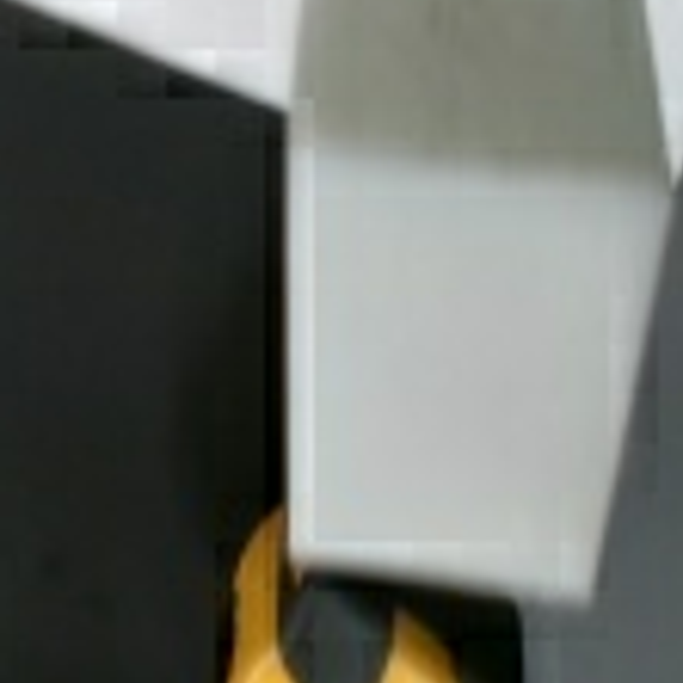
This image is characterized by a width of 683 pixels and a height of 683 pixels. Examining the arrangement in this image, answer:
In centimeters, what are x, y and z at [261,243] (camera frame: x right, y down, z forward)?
(-1.8, -1.3, 22.1)

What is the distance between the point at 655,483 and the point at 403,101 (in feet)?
0.605

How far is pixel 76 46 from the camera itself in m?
0.201

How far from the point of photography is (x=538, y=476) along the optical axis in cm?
9.4

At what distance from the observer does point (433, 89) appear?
85 millimetres

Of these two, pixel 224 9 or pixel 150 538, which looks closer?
pixel 224 9

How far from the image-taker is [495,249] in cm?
8.3

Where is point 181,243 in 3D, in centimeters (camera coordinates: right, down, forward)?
(-3.6, -1.3, 22.3)

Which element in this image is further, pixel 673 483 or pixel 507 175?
pixel 673 483

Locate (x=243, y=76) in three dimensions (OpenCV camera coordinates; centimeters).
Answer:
(-1.7, -2.6, 17.1)

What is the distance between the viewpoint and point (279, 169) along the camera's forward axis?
0.693ft

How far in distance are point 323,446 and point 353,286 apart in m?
0.012

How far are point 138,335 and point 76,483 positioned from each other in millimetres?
40

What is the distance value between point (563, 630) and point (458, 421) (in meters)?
0.200

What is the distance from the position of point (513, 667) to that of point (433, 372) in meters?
0.143

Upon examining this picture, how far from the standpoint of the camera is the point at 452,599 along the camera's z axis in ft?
0.704

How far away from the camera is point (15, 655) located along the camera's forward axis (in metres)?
0.300

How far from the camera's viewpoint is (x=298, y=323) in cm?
8.9

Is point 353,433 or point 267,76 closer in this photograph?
point 353,433

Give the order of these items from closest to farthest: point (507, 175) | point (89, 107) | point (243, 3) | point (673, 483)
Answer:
point (507, 175) < point (243, 3) < point (89, 107) < point (673, 483)

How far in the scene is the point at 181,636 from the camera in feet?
0.953

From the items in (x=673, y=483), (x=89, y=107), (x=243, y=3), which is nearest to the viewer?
(x=243, y=3)
